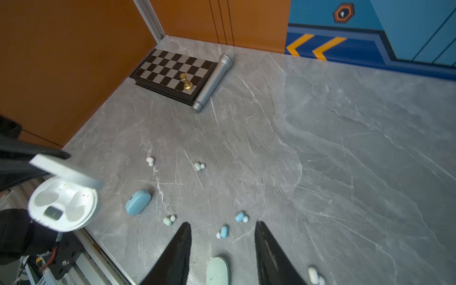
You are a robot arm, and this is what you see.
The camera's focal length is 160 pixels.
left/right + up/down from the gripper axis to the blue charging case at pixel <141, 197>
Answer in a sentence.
Shift 189 mm left and 201 mm down.
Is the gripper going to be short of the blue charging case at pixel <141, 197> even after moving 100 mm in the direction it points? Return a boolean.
true
